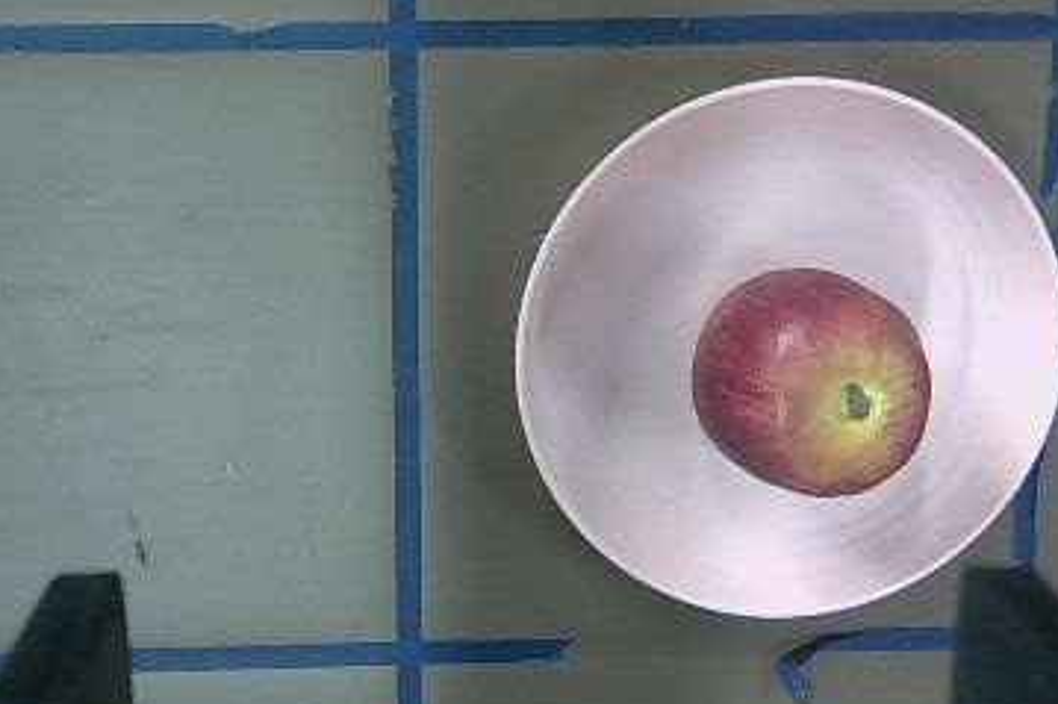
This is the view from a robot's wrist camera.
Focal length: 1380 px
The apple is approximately 7.6 centimeters in width.
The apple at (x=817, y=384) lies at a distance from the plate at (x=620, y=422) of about 9.0 centimeters.
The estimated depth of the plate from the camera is 50.8 centimeters.
